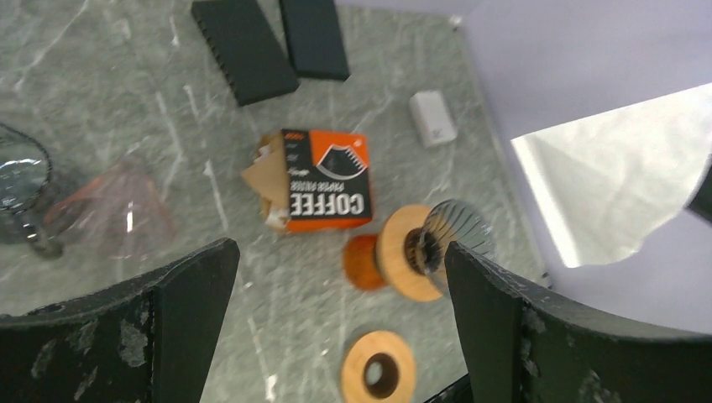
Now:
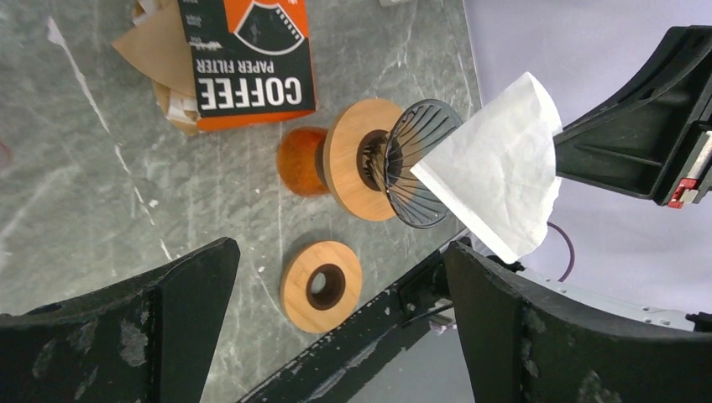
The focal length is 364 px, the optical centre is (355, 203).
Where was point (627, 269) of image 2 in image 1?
out of view
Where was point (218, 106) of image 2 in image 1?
[302, 213]
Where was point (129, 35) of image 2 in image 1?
[250, 168]
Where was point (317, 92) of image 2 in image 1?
[375, 208]
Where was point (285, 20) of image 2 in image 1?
[352, 156]
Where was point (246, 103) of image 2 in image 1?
[322, 211]
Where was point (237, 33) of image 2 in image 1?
[318, 165]
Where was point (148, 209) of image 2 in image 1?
[244, 289]
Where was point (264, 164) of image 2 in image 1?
[332, 262]
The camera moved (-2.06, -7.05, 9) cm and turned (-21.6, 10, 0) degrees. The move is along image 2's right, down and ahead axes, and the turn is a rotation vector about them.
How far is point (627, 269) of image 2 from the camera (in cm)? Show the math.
Match in image 1: out of view, so can't triangulate
Depth ≈ 68.8 cm
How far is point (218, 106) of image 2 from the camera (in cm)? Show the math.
Match in image 1: (302, 213)
Lens distortion: small
With the camera's turn undone = (302, 213) rotated by (21.6, -10, 0) degrees = (228, 67)
Parallax in y = 67 − 106 = -39 px
Pixels from centre = 67 − 203 = -136 px
Depth = (focal length × move down − pixels from centre × move ahead) ÷ parallax = (364 × (-7.05) − (-136) × 9) ÷ (-39) = (-2566.2 − (-1224)) ÷ (-39) = -1342.2 ÷ (-39) = 34.4 cm
